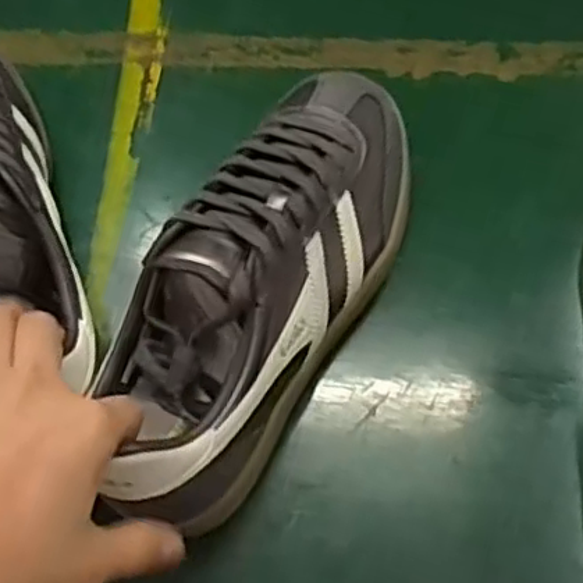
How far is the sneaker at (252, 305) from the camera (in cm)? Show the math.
Opposite edges: (378, 83), (109, 512)
Real size parallel to the image plane ≈ 25.1 cm
Apparent size = √((378 - 109)² + (512 - 83)²) = 506 px
Focal length ≈ 830 px
Distance = focal length × real size / apparent size = 830 × 25.1 / 506 = 41.2 cm
